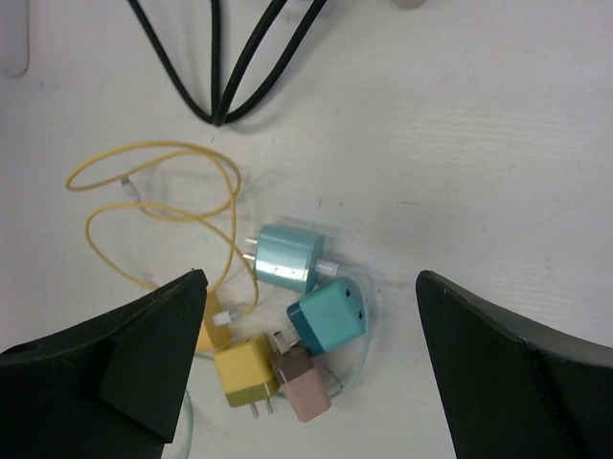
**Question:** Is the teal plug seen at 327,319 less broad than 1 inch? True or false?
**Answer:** False.

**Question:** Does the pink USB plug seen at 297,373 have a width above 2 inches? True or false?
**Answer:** False.

